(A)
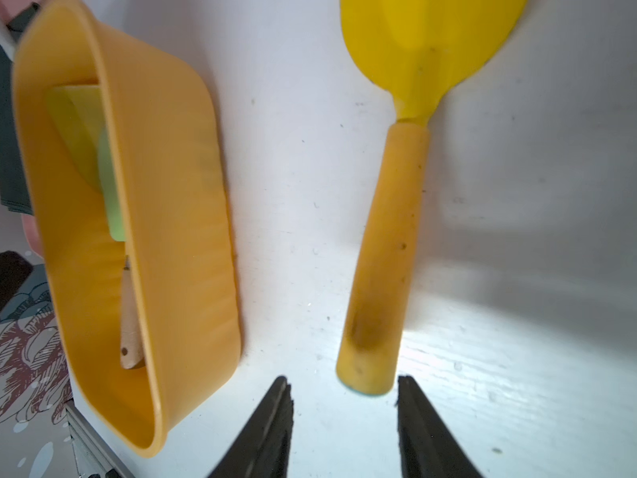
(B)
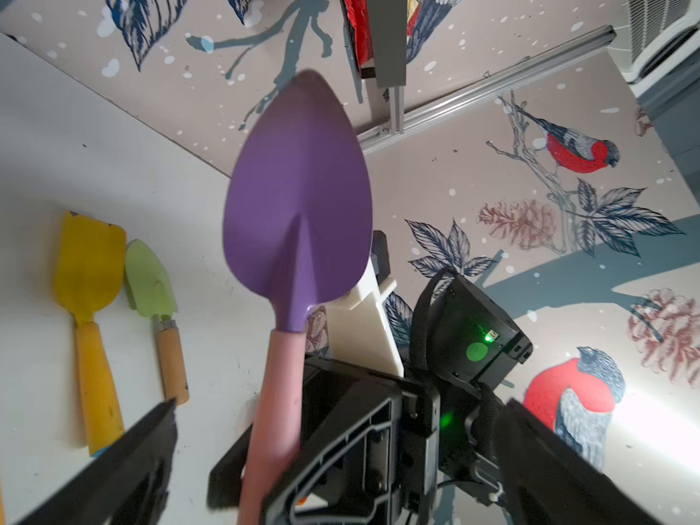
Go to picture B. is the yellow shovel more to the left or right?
left
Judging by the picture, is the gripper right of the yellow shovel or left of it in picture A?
left
